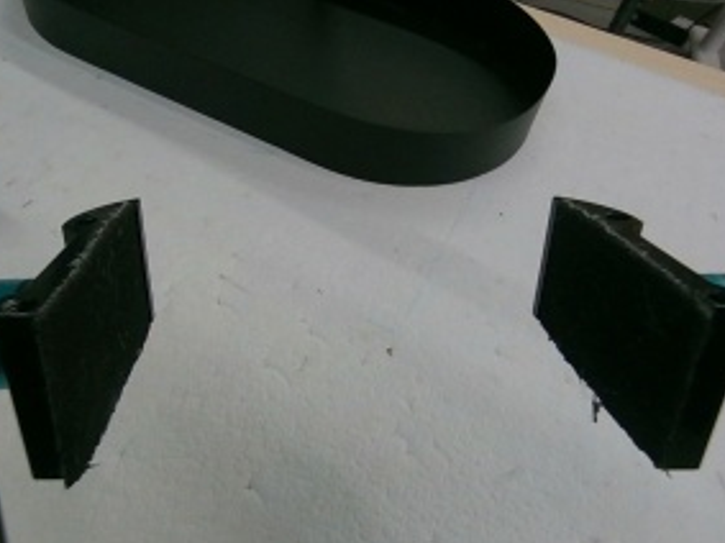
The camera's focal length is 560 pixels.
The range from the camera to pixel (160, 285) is 18.8 cm.
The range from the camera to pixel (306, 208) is 22.3 cm.
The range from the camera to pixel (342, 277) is 20.4 cm.
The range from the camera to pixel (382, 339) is 19.0 cm.
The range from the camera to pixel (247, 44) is 29.2 cm.
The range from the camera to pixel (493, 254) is 22.4 cm.
